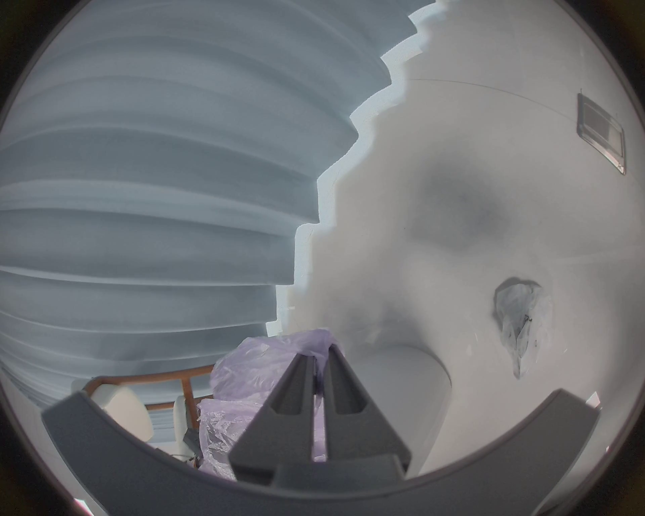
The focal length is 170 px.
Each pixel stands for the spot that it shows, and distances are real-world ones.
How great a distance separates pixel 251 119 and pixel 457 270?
45.5 centimetres

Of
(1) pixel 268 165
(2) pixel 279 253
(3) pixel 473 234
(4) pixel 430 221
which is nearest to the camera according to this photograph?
(3) pixel 473 234

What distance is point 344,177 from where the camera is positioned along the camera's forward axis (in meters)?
0.437

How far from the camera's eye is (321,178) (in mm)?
467

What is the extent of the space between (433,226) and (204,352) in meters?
0.777

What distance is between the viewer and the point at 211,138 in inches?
10.18

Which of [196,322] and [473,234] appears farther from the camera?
[196,322]

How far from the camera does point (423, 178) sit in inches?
11.23

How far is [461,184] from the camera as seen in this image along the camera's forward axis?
233 mm

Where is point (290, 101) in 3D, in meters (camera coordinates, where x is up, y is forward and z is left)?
(0.295, 0.258, 0.060)

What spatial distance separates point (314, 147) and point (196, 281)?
42.1 cm

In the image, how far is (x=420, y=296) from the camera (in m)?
0.289

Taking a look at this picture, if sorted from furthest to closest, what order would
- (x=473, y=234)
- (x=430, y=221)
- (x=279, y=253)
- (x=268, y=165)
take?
(x=279, y=253), (x=268, y=165), (x=430, y=221), (x=473, y=234)

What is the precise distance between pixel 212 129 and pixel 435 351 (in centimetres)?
57.5

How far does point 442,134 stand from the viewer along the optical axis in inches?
9.70

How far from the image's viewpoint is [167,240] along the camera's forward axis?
309 mm

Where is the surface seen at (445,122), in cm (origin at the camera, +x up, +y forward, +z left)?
(26.0, 23.6, -23.7)

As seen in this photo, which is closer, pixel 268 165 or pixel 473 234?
pixel 473 234

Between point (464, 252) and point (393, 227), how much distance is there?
0.469 feet

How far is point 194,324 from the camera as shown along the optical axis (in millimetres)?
427

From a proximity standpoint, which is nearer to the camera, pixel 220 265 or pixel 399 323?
pixel 399 323

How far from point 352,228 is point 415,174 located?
0.187m

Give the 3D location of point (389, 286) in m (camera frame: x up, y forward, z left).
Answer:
(-0.056, 0.339, -0.136)
